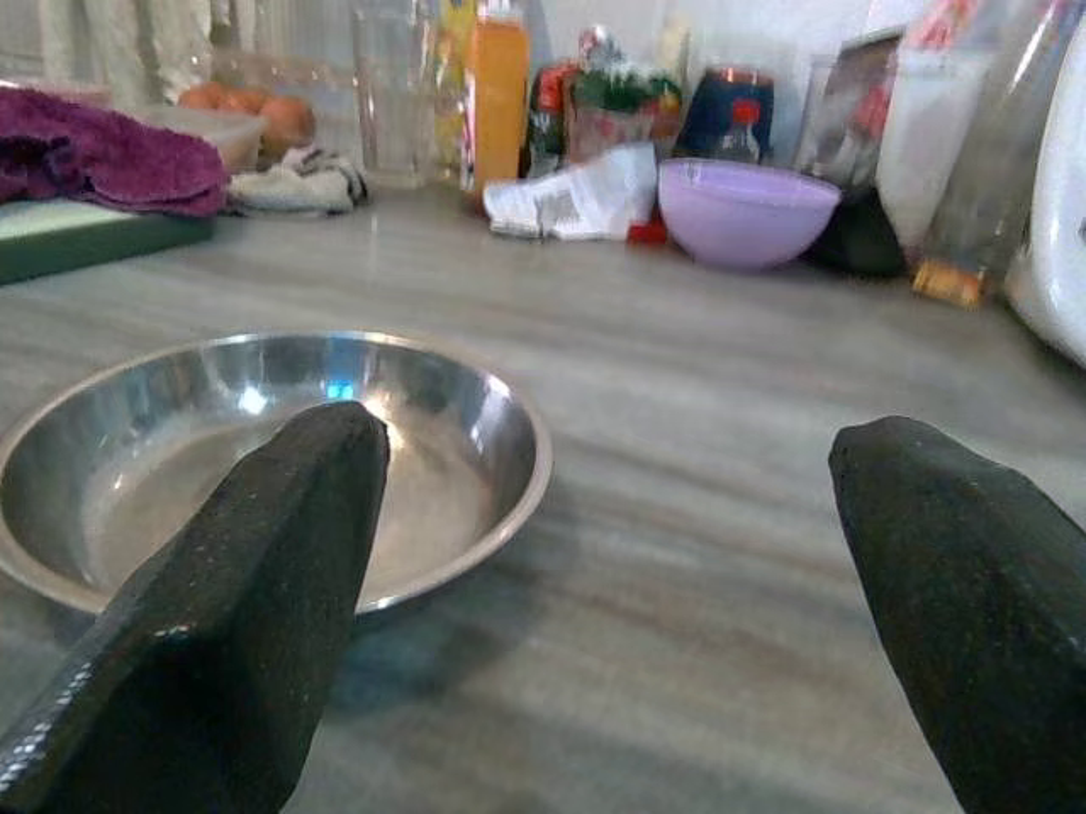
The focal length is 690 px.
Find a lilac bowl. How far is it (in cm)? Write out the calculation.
Location: (740, 216)
Edges: (660, 207), (825, 224)
Span in pixels = sqrt((825 - 660)**2 + (224 - 207)**2) = 166 px
Real span ~ 12.0 cm
Depth = focal length * real span / span in pixels = 690 * 12.0 / 166 = 49.9 cm
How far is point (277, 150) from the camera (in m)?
0.69
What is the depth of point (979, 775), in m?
0.07
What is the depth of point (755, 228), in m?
0.49
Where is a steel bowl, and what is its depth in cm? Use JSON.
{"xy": [107, 470], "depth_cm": 21.5}
